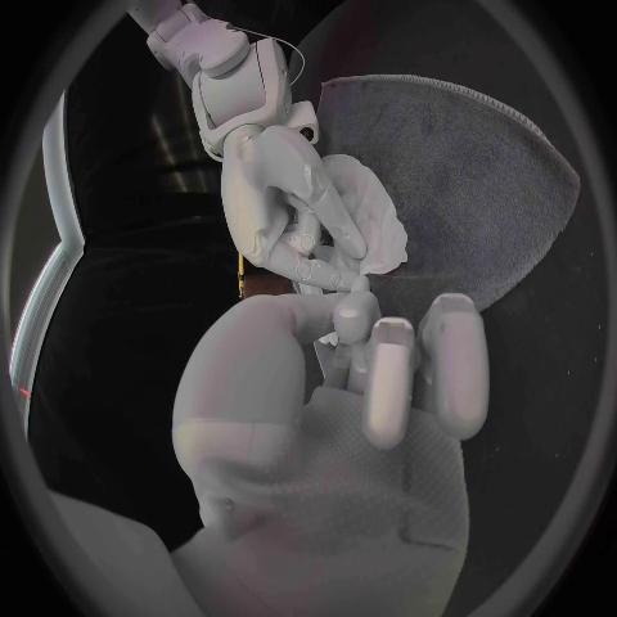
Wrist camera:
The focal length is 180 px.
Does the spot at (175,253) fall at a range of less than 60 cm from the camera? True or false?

False.

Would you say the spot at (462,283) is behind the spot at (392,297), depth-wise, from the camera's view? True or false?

False.

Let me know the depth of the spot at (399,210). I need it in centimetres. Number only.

12

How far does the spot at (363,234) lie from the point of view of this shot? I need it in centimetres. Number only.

16

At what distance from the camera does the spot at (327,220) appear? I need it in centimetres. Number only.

14

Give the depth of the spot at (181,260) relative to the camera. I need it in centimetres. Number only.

83

